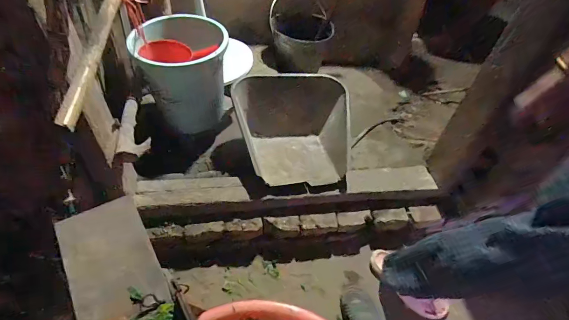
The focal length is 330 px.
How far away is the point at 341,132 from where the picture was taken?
1.37 metres

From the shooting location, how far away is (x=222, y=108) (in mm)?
1307

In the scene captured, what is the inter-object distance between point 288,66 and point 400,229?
3.381 feet

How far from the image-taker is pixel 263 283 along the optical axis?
103.6cm

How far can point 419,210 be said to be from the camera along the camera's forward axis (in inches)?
45.82

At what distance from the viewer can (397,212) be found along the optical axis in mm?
1139

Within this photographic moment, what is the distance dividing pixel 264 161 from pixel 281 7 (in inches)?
33.76

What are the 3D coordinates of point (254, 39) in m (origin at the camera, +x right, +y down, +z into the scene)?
(-0.157, -0.638, 1.756)

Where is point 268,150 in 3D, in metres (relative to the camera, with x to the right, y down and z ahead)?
(-0.063, -0.036, 1.296)

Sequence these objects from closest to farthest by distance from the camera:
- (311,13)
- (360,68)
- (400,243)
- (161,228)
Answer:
(161,228) → (400,243) → (311,13) → (360,68)

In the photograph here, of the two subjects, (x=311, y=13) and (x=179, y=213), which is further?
(x=311, y=13)

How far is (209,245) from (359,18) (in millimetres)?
1440

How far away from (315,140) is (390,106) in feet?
2.54

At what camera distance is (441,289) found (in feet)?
3.28

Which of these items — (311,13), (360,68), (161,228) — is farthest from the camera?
(360,68)

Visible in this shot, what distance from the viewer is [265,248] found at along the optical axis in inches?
42.71

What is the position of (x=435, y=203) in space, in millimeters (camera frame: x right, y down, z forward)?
(543, 156, 1185)

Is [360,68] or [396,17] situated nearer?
[396,17]

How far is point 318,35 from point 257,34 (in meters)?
0.32

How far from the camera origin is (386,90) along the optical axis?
6.290ft

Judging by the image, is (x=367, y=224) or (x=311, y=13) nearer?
(x=367, y=224)

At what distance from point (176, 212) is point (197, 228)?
0.269ft

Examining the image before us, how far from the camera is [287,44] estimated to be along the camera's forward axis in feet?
5.56
